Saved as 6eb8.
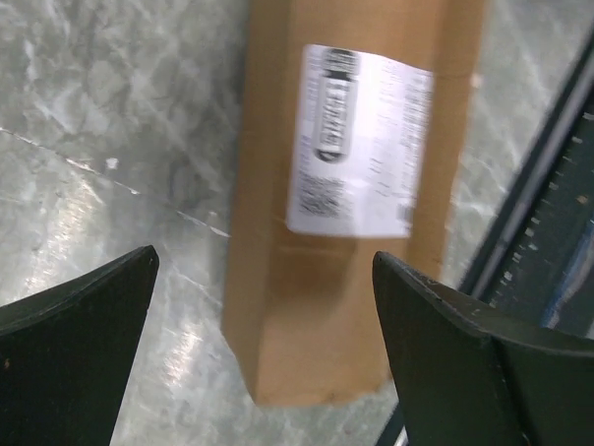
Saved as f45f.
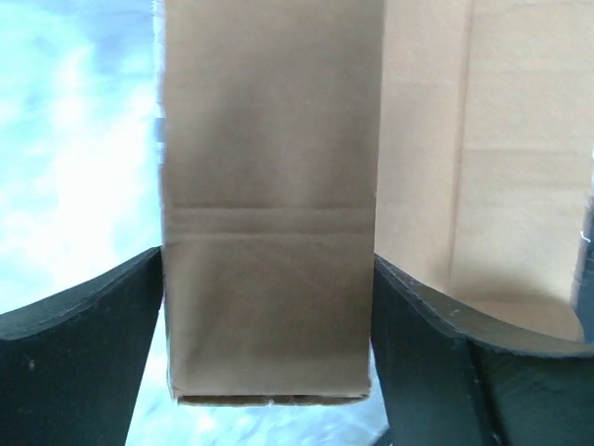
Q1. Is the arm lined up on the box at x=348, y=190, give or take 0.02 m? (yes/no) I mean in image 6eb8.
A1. no

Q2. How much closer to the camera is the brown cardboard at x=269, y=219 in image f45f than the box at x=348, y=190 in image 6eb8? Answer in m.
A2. 0.046

